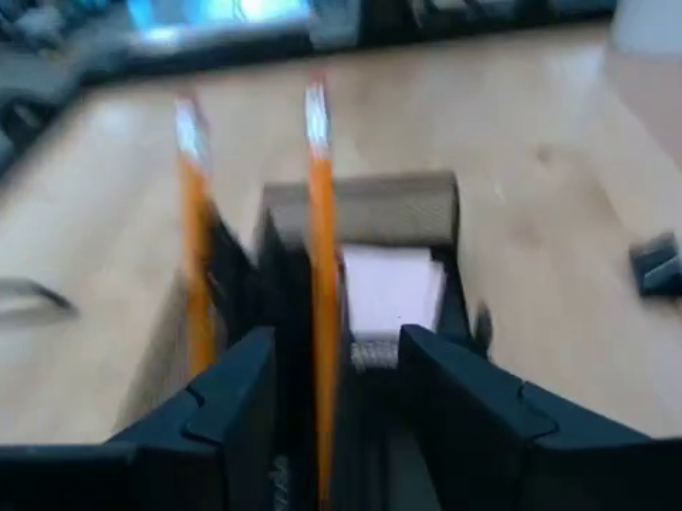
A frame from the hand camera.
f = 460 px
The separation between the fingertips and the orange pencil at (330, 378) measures 2.7 cm.
